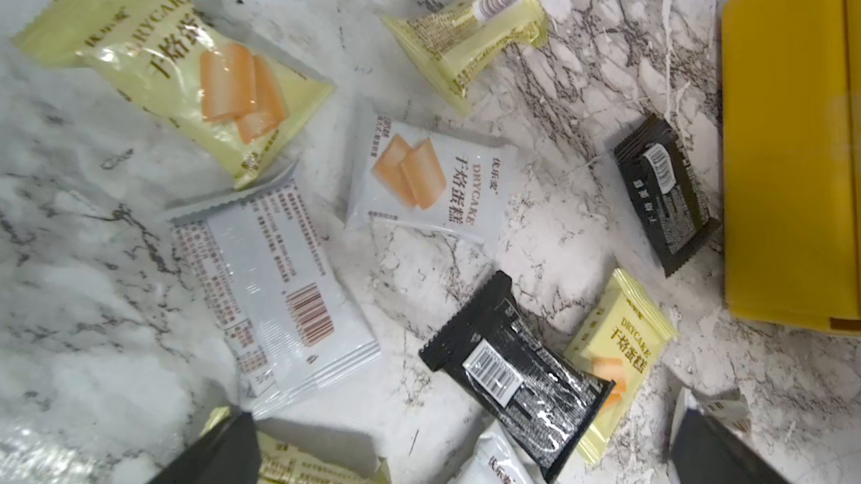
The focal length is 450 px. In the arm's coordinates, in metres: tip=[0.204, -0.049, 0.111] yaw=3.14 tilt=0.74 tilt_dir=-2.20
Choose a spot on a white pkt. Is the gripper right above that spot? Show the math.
White pkt: pixel (296, 333)
Where the gripper would land: (348, 342)
Offset right in the picture ≈ -0.020 m
Offset up in the picture ≈ 0.006 m
Picture right, in the arm's axes = (cos(yaw), sin(yaw)) = (cos(3.14), sin(3.14)) = (-1.000, 0.002)
Picture up, in the arm's axes = (-sin(yaw), cos(yaw)) = (-0.002, -1.000)
Move = offset right × picture right + offset up × picture up = -0.020 × (-1.000, 0.002) + 0.006 × (-0.002, -1.000) = (0.020, -0.006) m
Target = tip + move = (0.204, -0.049) + (0.020, -0.006) = (0.224, -0.055) m
Length of the move = √(0.020² + (-0.006)²) = 0.021 m
Lined up (within 0.02 m)? 0.021 ≥ 0.02, so no
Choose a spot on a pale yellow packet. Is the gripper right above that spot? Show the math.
Pale yellow packet: pixel (123, 24)
Where the gripper would land: (348, 342)
Offset right in the picture ≈ -0.077 m
Offset up in the picture ≈ 0.101 m
Picture right, in the arm's axes = (cos(yaw), sin(yaw)) = (cos(3.14), sin(3.14)) = (-1.000, 0.002)
Picture up, in the arm's axes = (-sin(yaw), cos(yaw)) = (-0.002, -1.000)
Move = offset right × picture right + offset up × picture up = -0.077 × (-1.000, 0.002) + 0.101 × (-0.002, -1.000) = (0.077, -0.101) m
Target = tip + move = (0.204, -0.049) + (0.077, -0.101) = (0.281, -0.150) m
Length of the move = √(0.077² + (-0.101)²) = 0.127 m
Lined up (within 0.02 m)? 0.127 ≥ 0.02, so no
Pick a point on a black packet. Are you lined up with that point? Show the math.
Black packet: pixel (546, 399)
Where the gripper would land: (348, 342)
Offset right in the picture ≈ 0.088 m
Offset up in the picture ≈ -0.031 m
Picture right, in the arm's axes = (cos(yaw), sin(yaw)) = (cos(3.14), sin(3.14)) = (-1.000, 0.002)
Picture up, in the arm's axes = (-sin(yaw), cos(yaw)) = (-0.002, -1.000)
Move = offset right × picture right + offset up × picture up = 0.088 × (-1.000, 0.002) + (-0.031) × (-0.002, -1.000) = (-0.088, 0.031) m
Target = tip + move = (0.204, -0.049) + (-0.088, 0.031) = (0.116, -0.018) m
Length of the move = √((-0.088)² + 0.031²) = 0.093 m
Lined up (within 0.02 m)? 0.093 ≥ 0.02, so no
